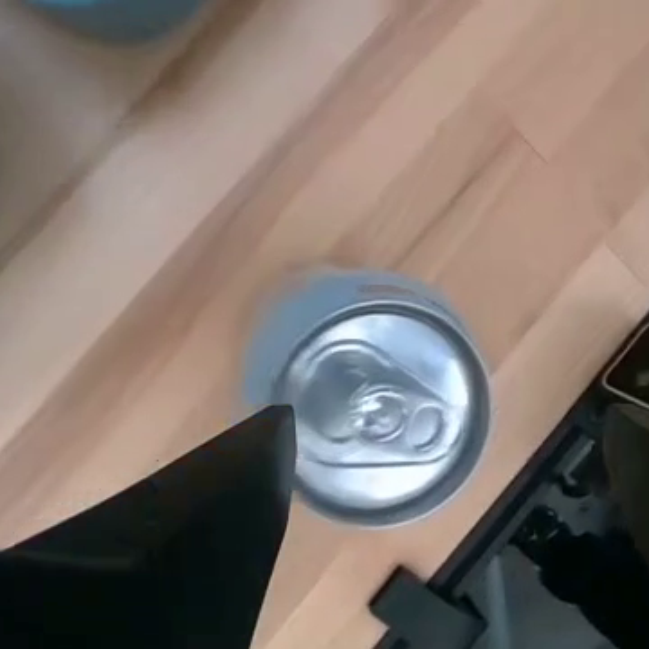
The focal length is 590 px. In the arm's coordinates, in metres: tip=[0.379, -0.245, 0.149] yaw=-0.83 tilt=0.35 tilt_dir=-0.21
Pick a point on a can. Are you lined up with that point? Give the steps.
Can: pixel (363, 354)
Spot straight below the gripper: (406, 396)
Error right in the picture ≈ -0.009 m
Error up in the picture ≈ 0.011 m
Picture right, in the arm's axes = (cos(yaw), sin(yaw)) = (cos(-0.83), sin(-0.83)) = (0.675, -0.738)
Picture up, in the arm's axes = (-sin(yaw), cos(yaw)) = (0.738, 0.675)
Move = error right * picture right + error up * picture up = -0.009 * (0.675, -0.738) + 0.011 * (0.738, 0.675) = (0.002, 0.014) m
Target = tip + move = (0.379, -0.245) + (0.002, 0.014) = (0.381, -0.231) m
Length of the move = sqrt(0.002^2 + 0.014^2) = 0.014 m
Lined up (within 0.02 m)? 0.014 < 0.02, so yes
